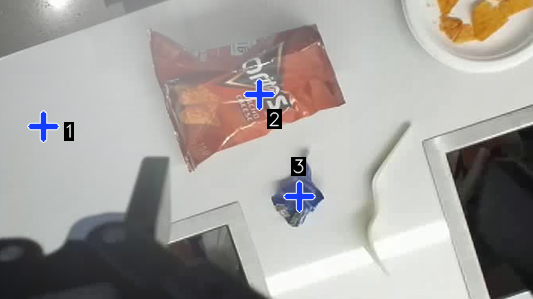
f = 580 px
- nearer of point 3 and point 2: point 2
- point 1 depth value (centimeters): 53.6
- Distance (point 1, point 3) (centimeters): 25.2
